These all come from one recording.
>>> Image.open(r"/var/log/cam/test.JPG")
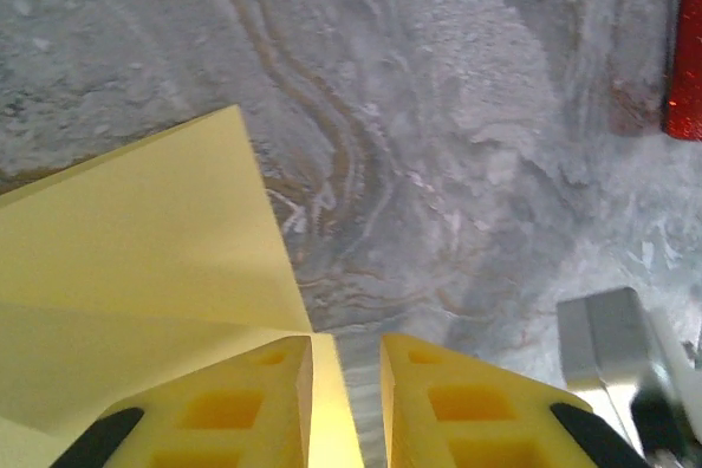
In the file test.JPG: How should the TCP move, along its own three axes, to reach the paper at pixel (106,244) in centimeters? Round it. left by 5, then up by 2, then forward by 1
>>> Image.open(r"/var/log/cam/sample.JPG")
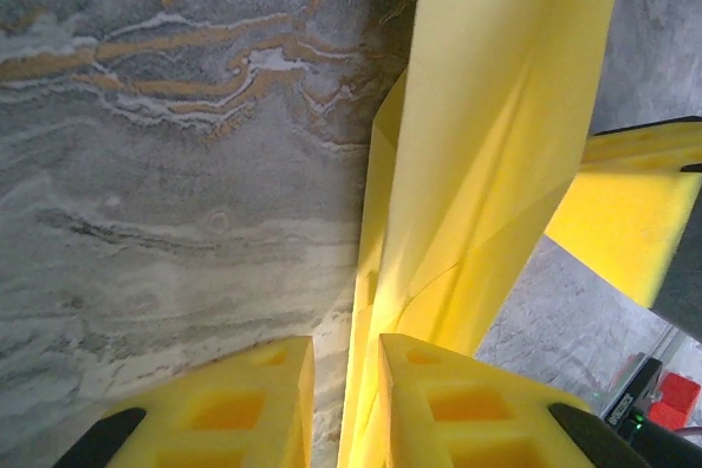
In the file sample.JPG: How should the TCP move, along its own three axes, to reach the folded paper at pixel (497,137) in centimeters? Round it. right by 4, then up by 3, then forward by 4
